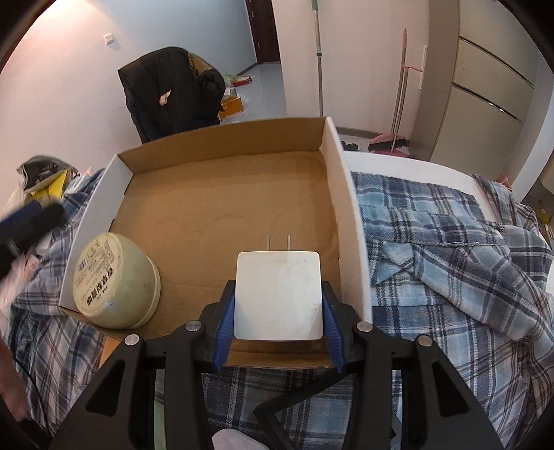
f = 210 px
Question: Give me the range from the camera to point 248,126. I need it in centimeters.
Answer: 17.6 centimeters

Question: Point 230,303 and point 144,326: which of them is farther from the lens?
Answer: point 144,326

Question: Depth of point 287,57 from the viewer? I need it in centimeters.
Answer: 103.7 centimeters

